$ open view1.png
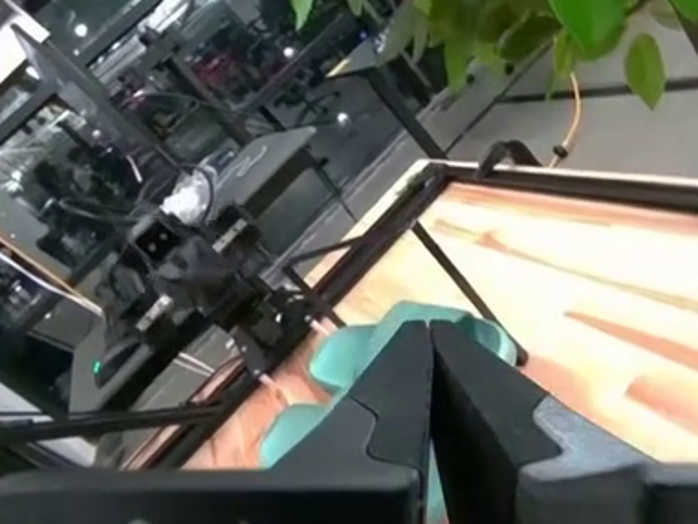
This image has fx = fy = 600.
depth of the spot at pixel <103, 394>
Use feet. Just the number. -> 4.0
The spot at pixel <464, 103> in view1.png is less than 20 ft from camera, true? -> Yes
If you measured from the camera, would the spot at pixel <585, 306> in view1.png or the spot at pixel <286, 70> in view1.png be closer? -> spot at pixel <585, 306> in view1.png
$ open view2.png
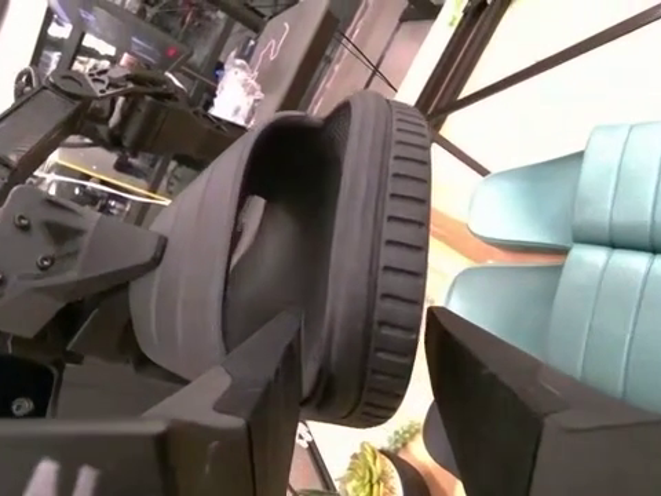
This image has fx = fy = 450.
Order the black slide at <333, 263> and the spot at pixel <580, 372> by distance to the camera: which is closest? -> black slide at <333, 263>
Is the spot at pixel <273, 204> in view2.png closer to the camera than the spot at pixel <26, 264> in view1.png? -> Yes
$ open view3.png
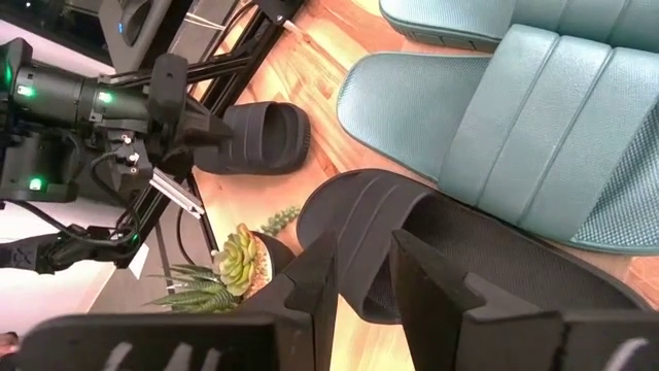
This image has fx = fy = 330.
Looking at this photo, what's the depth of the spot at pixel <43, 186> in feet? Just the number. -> 1.0
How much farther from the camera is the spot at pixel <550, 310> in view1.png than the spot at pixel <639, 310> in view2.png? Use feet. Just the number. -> 1.0
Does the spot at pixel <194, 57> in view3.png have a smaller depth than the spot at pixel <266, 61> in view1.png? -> Yes
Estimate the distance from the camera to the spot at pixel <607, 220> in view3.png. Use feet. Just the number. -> 0.6
